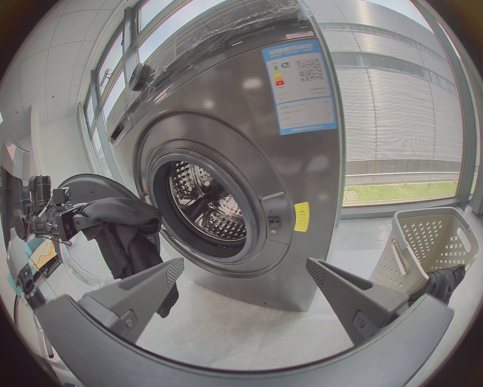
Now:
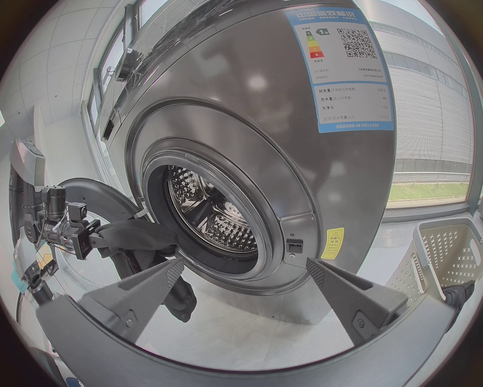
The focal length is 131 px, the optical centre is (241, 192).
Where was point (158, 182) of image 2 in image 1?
[161, 178]
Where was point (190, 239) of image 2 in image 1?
[188, 230]
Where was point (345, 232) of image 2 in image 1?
[309, 206]
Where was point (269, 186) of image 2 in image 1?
[251, 174]
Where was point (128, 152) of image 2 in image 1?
[136, 152]
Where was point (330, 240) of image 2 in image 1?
[299, 213]
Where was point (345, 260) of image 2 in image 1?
[315, 232]
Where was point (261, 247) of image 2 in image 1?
[248, 224]
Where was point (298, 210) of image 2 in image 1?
[273, 191]
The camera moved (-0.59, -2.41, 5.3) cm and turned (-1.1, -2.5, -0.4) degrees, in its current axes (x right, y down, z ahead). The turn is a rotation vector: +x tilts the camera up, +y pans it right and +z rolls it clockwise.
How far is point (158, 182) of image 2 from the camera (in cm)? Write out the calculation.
Match in image 1: (161, 178)
Lens distortion: too large to triangulate
Depth by eye ≈ 27.6 cm
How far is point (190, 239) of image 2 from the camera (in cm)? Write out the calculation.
Match in image 1: (188, 230)
Lens distortion: small
With the camera's turn undone = (188, 230) rotated by (1.1, 2.5, 0.4) degrees = (195, 226)
Shift in y = 226 - 239 = -13 px
Pixels from centre = 226 - 192 = 34 px
Depth = (focal length × move down - pixels from centre × move ahead) / shift = (131 × (-2.41) - 34 × 5.3) / (-13) = (-315.71 - 180.2) / (-13) = -495.91 / (-13) = 38.1 cm
